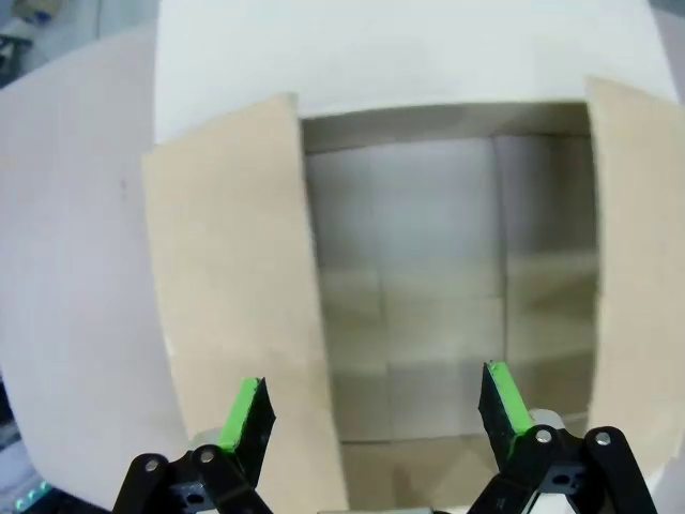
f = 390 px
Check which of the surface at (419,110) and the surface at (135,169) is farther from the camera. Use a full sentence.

Between the surface at (135,169) and the surface at (419,110), the one that lies farther from the camera is the surface at (135,169).

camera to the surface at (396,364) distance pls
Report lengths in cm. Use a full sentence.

The estimated depth of the surface at (396,364) from the camera is 30.8 cm.

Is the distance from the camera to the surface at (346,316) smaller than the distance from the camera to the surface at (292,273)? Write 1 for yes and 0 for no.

0

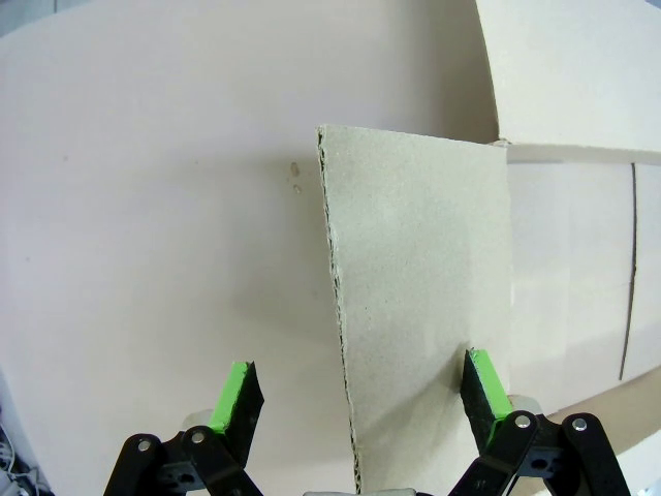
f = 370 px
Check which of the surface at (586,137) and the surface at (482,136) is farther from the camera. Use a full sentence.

Between the surface at (482,136) and the surface at (586,137), the one that lies farther from the camera is the surface at (482,136).

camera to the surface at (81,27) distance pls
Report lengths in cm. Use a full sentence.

The estimated depth of the surface at (81,27) from the camera is 23.2 cm.

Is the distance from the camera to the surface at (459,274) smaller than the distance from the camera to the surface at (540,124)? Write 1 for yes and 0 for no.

1

